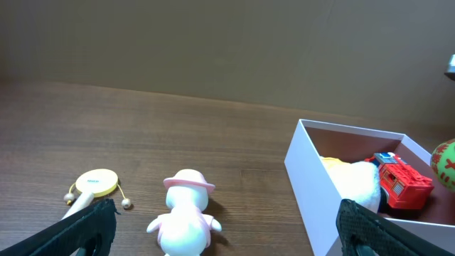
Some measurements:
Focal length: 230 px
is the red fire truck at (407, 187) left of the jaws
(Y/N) N
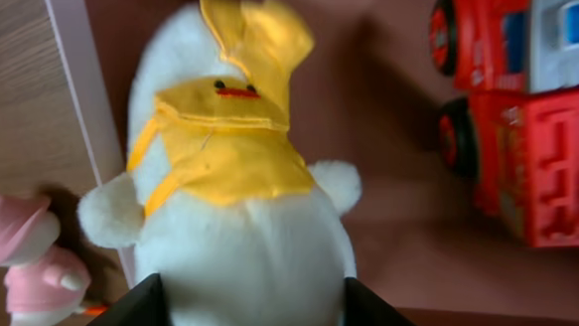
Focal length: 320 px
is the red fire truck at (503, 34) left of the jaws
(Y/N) N
